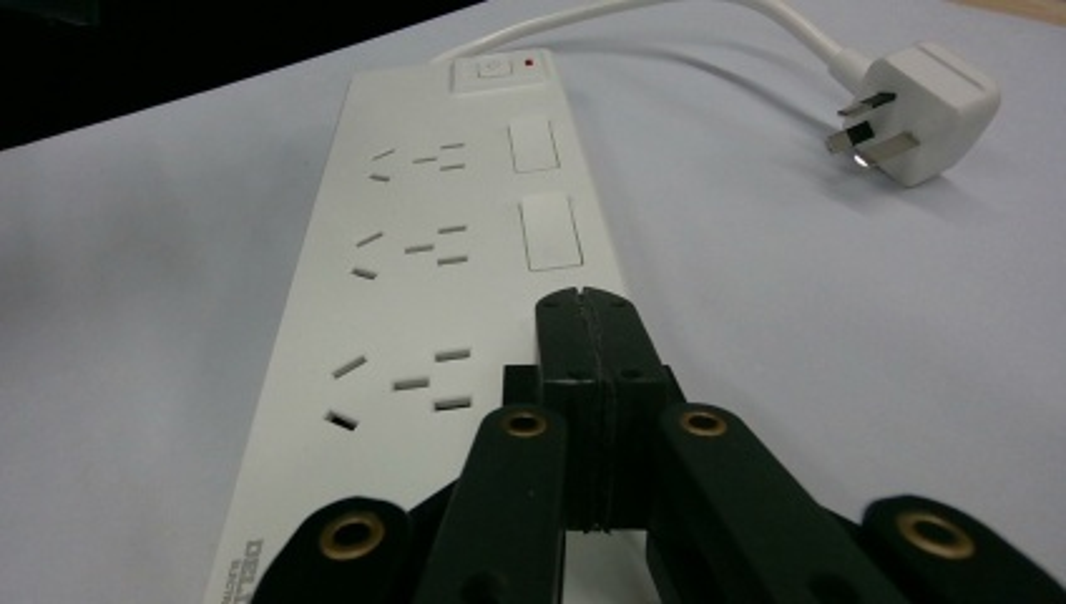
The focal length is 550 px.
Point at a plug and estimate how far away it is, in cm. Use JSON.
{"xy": [918, 114], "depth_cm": 16.7}
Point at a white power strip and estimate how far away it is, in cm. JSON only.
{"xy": [456, 230], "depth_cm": 15.2}
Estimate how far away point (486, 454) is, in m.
0.06
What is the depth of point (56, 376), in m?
0.16
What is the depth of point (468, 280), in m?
0.14
